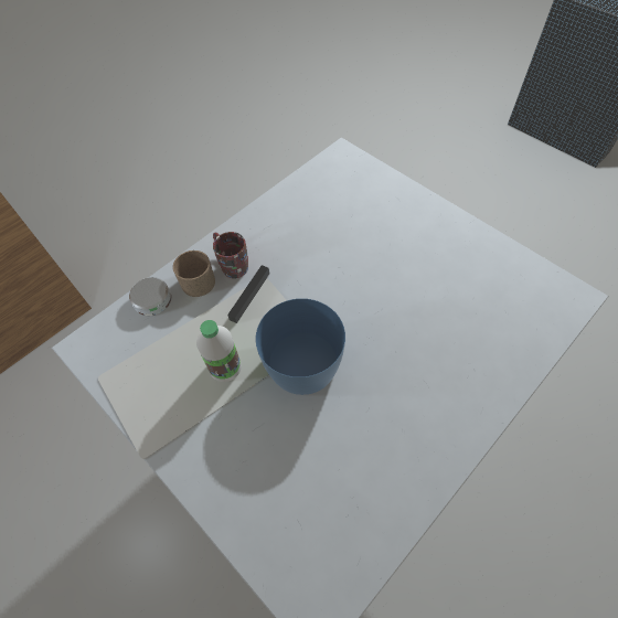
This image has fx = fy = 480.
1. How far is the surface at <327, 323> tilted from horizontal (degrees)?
83°
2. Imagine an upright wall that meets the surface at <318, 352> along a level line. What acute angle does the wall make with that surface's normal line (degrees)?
0°
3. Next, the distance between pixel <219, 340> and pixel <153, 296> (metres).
0.266 meters
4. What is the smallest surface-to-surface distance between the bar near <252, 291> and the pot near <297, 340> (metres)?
0.098 meters
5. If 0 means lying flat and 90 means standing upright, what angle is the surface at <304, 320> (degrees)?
81°
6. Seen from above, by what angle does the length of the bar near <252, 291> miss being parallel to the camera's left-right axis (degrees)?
63°
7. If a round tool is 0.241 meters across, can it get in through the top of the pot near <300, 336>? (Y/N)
N
